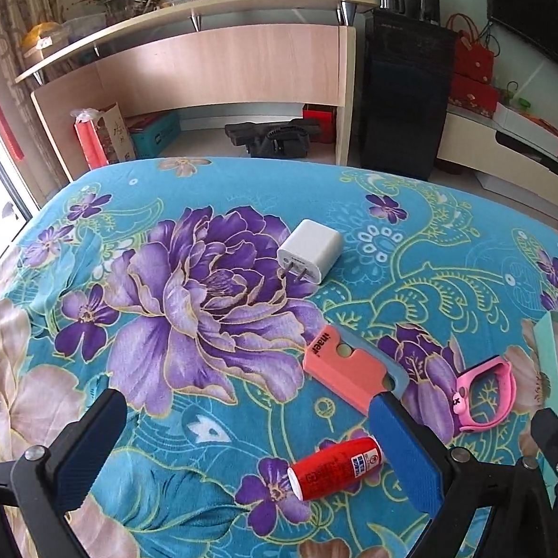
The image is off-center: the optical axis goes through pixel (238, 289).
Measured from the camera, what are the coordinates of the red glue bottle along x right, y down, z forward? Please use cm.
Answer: [4.9, 8.7, 13.5]
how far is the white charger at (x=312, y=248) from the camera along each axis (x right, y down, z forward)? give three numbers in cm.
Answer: [5.2, -4.5, 22.1]
